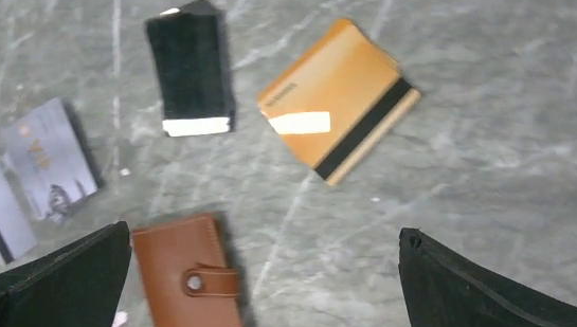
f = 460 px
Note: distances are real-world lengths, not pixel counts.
distance from point [479, 72] to point [342, 192]: 12 cm
which farther point [102, 102] vs point [320, 147]: Point [102, 102]
foreground pick, point [479, 117] vs point [167, 12]: Point [479, 117]
